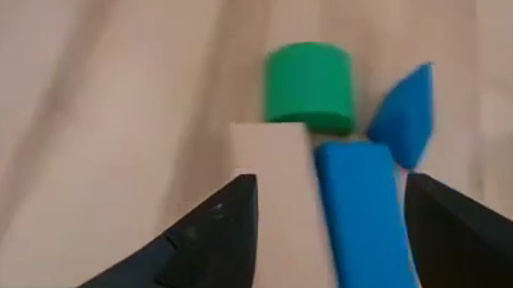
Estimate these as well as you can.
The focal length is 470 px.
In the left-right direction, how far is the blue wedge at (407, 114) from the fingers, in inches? right: 1.6
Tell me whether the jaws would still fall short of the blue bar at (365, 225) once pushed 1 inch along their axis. Yes
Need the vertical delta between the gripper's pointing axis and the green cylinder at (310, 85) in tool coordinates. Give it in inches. up: 0.3
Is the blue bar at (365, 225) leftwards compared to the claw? No
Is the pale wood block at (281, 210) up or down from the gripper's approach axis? down
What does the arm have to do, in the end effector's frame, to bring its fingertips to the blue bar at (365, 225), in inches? right: 0.7, down: 1.4, forward: 1.9
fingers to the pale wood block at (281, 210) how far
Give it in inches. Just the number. 2.0
